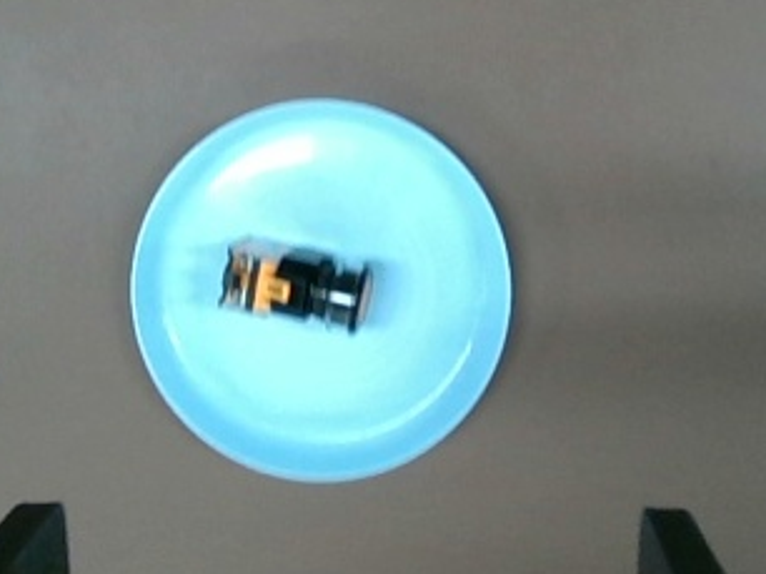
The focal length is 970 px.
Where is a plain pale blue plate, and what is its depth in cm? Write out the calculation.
Location: (296, 397)
Edge pixels: (321, 101), (321, 480)
Apparent size = 480 - 101 = 379 px
Physical size ≈ 18.7 cm
Distance from the camera = focal length × physical size / apparent size = 970 × 18.7 / 379 = 47.9 cm
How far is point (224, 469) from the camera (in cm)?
49.6
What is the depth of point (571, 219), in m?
0.49
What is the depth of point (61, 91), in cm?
48.9
